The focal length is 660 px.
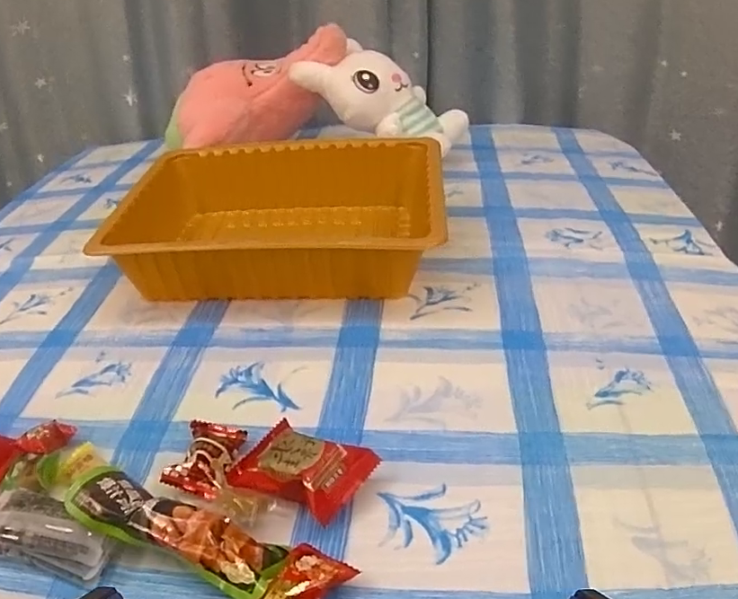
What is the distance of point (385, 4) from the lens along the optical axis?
86.4cm

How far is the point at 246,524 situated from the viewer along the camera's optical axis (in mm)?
321

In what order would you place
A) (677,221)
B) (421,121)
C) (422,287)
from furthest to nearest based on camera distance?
(421,121)
(677,221)
(422,287)

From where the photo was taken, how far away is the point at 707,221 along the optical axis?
3.229ft

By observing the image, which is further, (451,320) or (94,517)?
(451,320)

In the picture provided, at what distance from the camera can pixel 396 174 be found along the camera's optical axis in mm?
627

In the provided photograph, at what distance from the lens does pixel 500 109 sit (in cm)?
91.8

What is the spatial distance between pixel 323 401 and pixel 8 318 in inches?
12.24

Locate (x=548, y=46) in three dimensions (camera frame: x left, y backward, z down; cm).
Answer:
(-26.0, -91.9, -38.1)

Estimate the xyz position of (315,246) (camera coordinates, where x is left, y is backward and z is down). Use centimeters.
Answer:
(3.6, -46.1, -3.7)

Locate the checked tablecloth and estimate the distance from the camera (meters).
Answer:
(617,442), 0.362 meters

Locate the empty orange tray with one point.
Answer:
(275, 226)

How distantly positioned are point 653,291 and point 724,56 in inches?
22.79

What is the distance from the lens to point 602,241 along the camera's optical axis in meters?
0.588

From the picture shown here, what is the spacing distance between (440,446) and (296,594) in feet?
0.433

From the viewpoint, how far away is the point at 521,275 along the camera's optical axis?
21.06 inches

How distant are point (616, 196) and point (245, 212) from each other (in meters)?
0.384

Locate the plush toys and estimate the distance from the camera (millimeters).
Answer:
(311, 92), 739 millimeters

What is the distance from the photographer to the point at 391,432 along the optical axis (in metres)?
0.380

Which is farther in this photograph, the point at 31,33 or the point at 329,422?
the point at 31,33
